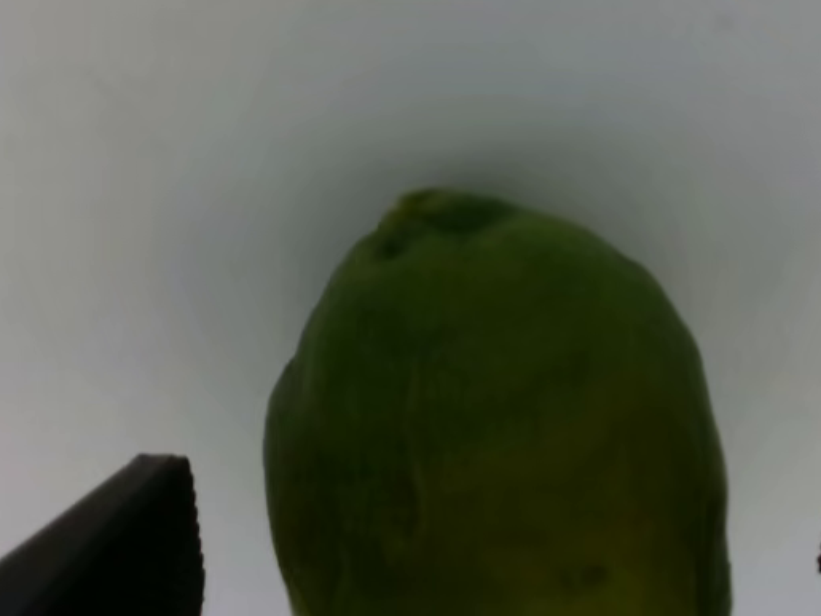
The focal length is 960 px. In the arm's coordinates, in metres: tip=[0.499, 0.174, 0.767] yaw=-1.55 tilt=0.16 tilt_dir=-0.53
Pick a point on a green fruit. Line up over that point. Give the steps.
Green fruit: pixel (491, 442)
Going straight down, the gripper lands at: (518, 477)
Offset right in the image ~ -0.005 m
Offset up in the image ~ 0.012 m
Image right, in the arm's axes = (cos(yaw), sin(yaw)) = (cos(-1.55), sin(-1.55)) = (0.021, -1.000)
Image up, in the arm's axes = (-sin(yaw), cos(yaw)) = (1.000, 0.021)
Move = offset right * image right + offset up * image up = -0.005 * (0.021, -1.000) + 0.012 * (1.000, 0.021) = (0.012, 0.005) m
New position = tip + move = (0.499, 0.174) + (0.012, 0.005) = (0.511, 0.179) m
Distance to move = sqrt(0.012**2 + 0.005**2) = 0.013 m
Lined up before moving (within 0.02 m)? 0.013 < 0.02, so yes
